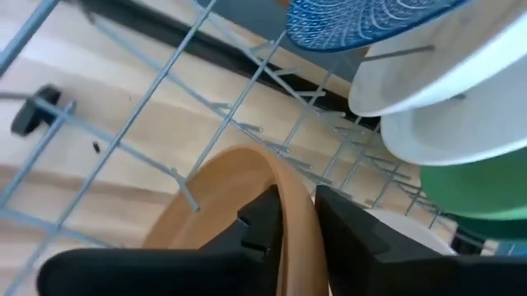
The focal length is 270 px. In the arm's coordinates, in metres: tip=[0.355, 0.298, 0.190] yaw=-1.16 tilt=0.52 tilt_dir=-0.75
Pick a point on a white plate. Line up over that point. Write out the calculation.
White plate: pixel (474, 140)
Going straight down, the gripper lands at: (192, 146)
Error right in the image ≈ 0.149 m
Error up in the image ≈ 0.016 m
Image right, in the arm's axes = (cos(yaw), sin(yaw)) = (cos(-1.16), sin(-1.16)) = (0.399, -0.917)
Image up, in the arm's axes = (-sin(yaw), cos(yaw)) = (0.917, 0.399)
Move = error right · image right + error up · image up = 0.149 · (0.399, -0.917) + 0.016 · (0.917, 0.399) = (0.074, -0.130) m
New position = tip + move = (0.355, 0.298) + (0.074, -0.130) = (0.429, 0.168) m
Length of the move = √(0.074² + (-0.130)²) = 0.150 m
Already lined up (within 0.02 m)? 0.150 ≥ 0.02, so no
